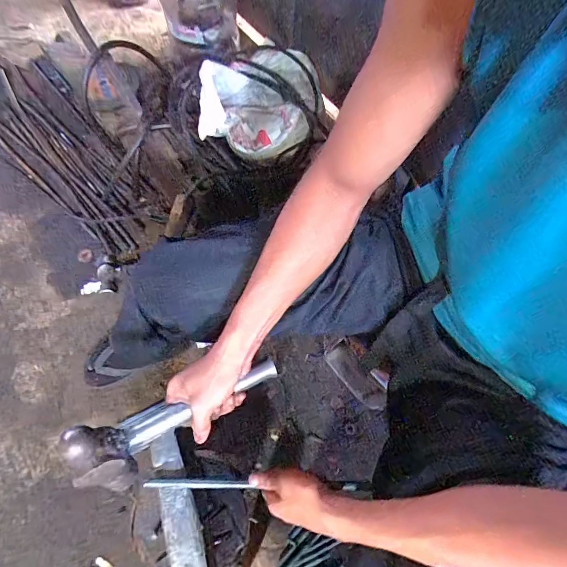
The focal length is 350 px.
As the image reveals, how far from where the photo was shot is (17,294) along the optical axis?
947 millimetres

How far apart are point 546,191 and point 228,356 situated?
0.324 metres

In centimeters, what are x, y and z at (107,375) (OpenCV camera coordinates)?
(-41.7, 22.0, 84.0)

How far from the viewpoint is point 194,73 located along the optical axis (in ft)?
3.118

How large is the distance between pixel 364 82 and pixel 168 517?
552 mm

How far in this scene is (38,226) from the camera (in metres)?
1.029

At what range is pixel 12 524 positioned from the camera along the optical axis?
757 mm

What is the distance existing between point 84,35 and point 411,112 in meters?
1.064

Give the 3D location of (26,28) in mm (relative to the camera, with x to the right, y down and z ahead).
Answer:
(-1004, -995, 1380)

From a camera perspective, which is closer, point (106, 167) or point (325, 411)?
point (325, 411)

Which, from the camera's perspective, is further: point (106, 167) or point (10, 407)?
point (106, 167)

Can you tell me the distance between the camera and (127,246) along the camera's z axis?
98.4cm

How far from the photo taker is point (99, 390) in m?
0.836

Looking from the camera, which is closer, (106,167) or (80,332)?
(80,332)

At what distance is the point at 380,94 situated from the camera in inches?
11.40

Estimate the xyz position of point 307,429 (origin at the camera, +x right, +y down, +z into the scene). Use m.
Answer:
(0.058, 0.351, 0.848)

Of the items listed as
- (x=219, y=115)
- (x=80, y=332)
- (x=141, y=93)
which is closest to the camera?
(x=219, y=115)

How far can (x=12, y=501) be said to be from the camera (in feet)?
2.538

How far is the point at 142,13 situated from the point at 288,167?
1.095 metres

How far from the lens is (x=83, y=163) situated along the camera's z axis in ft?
3.628

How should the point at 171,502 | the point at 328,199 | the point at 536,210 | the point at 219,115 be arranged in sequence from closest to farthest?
the point at 536,210
the point at 328,199
the point at 171,502
the point at 219,115

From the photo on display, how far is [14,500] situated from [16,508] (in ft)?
0.054

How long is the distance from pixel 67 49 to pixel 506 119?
1490 millimetres
